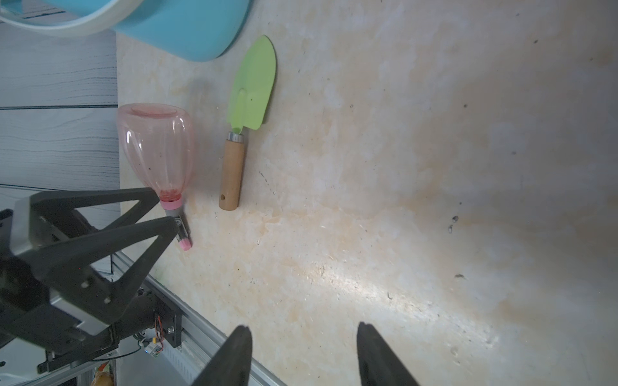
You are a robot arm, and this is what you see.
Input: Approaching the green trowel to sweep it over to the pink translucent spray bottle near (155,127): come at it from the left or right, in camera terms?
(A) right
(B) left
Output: (A) right
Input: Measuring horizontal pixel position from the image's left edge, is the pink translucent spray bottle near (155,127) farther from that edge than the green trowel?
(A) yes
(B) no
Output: (B) no
